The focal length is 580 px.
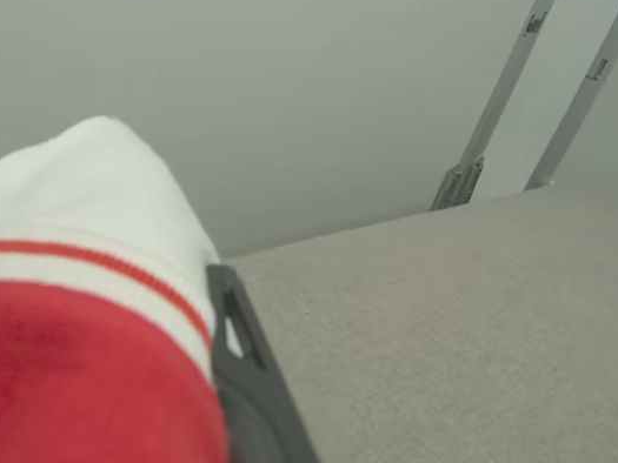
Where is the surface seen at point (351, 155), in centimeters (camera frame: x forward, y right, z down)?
(90.9, 6.1, -11.6)

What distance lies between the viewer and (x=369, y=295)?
50.2cm

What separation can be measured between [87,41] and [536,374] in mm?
473

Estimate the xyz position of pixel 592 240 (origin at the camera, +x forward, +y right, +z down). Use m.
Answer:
(0.707, 0.311, 0.010)

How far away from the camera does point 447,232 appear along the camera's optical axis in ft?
2.141

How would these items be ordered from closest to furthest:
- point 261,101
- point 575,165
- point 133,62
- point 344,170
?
point 133,62 → point 261,101 → point 344,170 → point 575,165

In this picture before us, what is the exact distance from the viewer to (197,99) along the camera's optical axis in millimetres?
648

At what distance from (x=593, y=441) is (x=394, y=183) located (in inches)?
26.80

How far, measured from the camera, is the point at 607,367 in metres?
0.480

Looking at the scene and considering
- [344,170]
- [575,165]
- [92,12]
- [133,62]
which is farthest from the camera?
[575,165]

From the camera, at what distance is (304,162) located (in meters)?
0.844

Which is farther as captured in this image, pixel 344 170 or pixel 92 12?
pixel 344 170

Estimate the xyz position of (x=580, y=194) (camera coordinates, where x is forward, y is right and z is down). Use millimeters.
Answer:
(846, 356, -49)

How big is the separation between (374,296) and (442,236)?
168 mm

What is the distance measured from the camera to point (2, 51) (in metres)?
0.471

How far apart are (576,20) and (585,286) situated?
0.545 meters

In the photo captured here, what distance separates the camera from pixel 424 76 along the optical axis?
917 millimetres

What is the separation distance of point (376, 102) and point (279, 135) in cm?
17.7

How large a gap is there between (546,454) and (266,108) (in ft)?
1.641

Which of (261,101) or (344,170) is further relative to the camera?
(344,170)

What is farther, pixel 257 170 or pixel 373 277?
pixel 257 170

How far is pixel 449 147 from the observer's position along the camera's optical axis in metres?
1.090

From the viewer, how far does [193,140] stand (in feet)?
2.230
